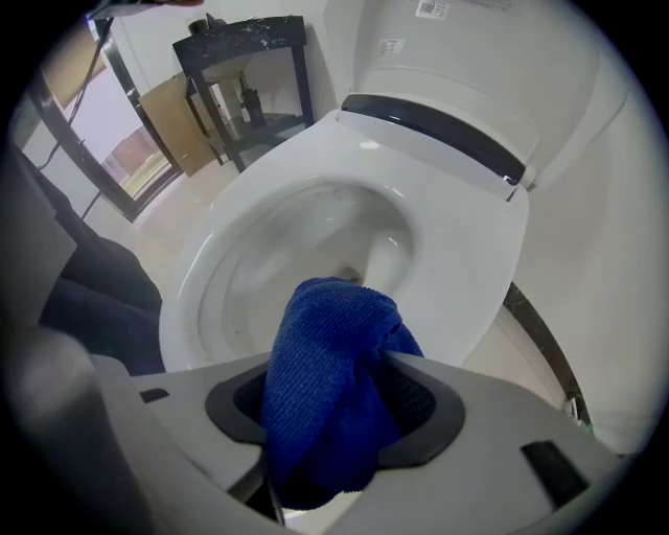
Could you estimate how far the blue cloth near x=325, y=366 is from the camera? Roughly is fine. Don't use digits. seven centimetres
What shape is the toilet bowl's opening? Rounded oval
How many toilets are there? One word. One
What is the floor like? Pale, shiny and smooth
